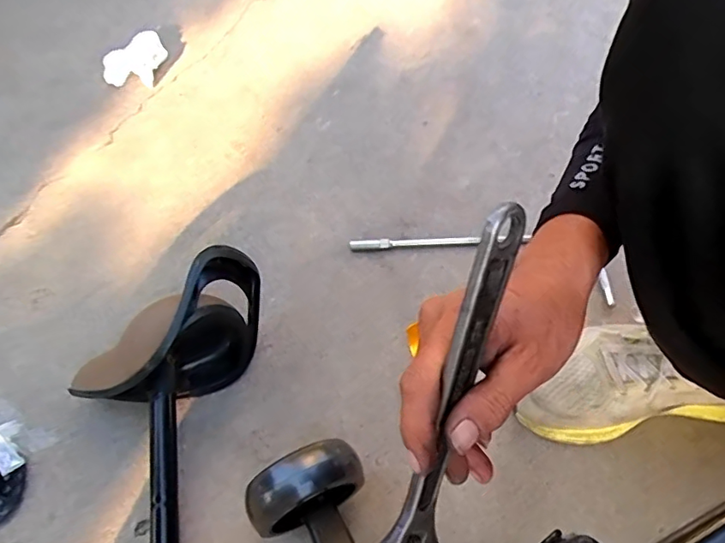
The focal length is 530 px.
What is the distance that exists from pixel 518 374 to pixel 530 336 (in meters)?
0.022

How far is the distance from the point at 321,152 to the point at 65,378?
1.411 ft

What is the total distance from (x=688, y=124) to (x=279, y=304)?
1.592 feet

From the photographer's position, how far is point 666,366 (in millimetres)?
454

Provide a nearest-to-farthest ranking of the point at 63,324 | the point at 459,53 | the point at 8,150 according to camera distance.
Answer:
the point at 63,324, the point at 8,150, the point at 459,53

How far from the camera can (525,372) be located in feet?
0.889

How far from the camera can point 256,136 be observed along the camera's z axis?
772 mm

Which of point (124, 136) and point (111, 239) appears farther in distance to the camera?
point (124, 136)

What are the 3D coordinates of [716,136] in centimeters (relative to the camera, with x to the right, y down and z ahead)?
(12.8, -4.9, 19.1)

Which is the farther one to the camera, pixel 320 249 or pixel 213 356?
pixel 320 249

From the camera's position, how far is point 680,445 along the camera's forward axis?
510 mm

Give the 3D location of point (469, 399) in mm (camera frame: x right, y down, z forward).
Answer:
(53, 64, 262)

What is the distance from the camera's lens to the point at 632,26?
212mm

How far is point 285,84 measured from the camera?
82.9 centimetres

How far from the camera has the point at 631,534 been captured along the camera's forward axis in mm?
473

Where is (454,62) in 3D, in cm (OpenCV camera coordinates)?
(14.7, -33.3, 83.6)

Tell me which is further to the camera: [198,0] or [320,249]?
[198,0]

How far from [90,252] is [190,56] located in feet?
1.337

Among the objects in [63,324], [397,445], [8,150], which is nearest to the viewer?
[397,445]

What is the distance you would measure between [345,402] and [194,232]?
11.71 inches

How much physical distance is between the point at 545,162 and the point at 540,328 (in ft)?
1.598

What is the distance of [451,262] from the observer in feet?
2.073

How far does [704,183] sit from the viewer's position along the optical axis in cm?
20.8
